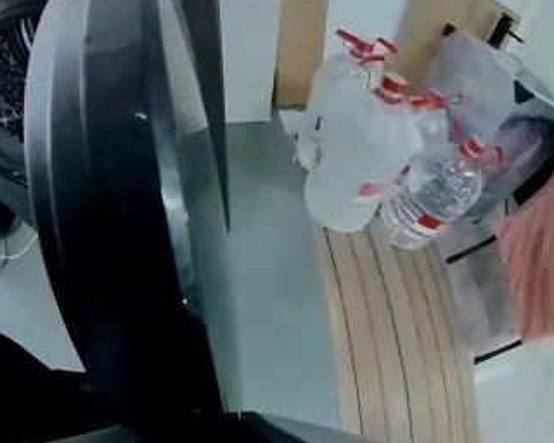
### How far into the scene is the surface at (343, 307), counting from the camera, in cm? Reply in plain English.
It's roughly 80.3 cm from the lens.

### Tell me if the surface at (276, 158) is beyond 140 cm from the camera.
no

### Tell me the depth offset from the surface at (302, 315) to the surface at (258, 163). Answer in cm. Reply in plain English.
It's 28.9 cm deeper.

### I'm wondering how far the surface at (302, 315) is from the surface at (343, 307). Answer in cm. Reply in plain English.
Approximately 18.5 cm.

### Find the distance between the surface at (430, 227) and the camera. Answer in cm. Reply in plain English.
Maybe 93.2 cm.

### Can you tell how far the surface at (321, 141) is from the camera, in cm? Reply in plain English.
Depth: 81.4 cm.

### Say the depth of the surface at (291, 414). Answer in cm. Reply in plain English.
53.7 cm.

